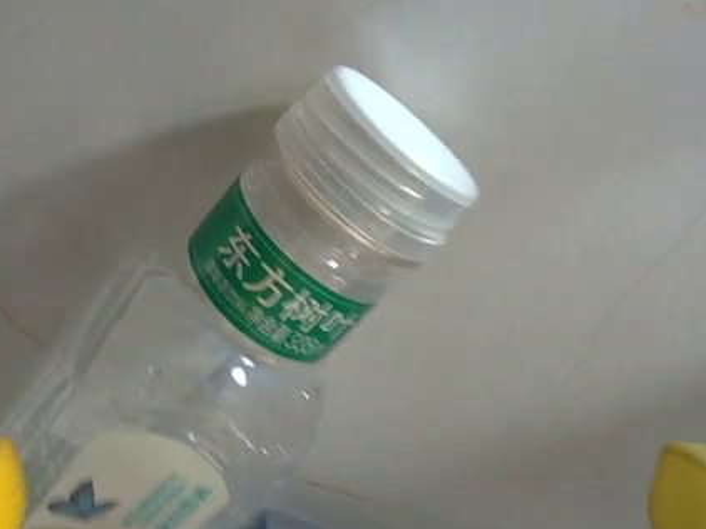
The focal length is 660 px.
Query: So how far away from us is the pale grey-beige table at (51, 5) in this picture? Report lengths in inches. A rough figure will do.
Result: I'd say 6 in.
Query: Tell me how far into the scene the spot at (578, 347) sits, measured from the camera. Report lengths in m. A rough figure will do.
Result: Roughly 0.18 m.
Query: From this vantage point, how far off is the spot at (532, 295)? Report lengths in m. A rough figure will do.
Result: Roughly 0.17 m from the viewpoint.
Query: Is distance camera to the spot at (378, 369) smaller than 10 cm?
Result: No.
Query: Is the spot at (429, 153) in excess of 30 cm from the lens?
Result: No.
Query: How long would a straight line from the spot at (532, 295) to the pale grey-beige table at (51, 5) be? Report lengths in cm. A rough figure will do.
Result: I get 13 cm.
